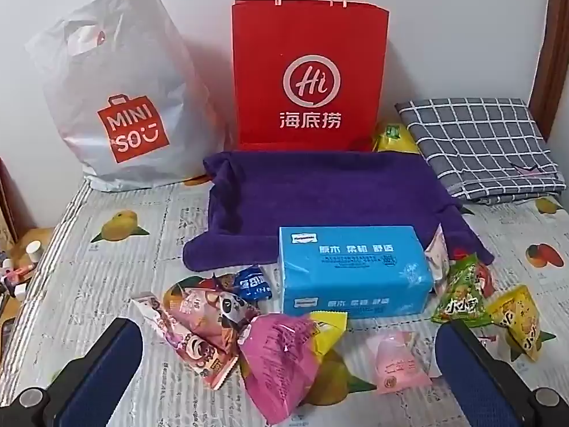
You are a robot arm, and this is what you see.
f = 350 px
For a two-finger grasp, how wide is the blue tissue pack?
Close to 9.9 centimeters.
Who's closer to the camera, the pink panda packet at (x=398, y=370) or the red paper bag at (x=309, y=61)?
The closer one is the pink panda packet.
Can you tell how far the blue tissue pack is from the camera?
Depth: 33.7 centimeters.
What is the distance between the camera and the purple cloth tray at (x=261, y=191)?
I'd say 53.0 centimeters.
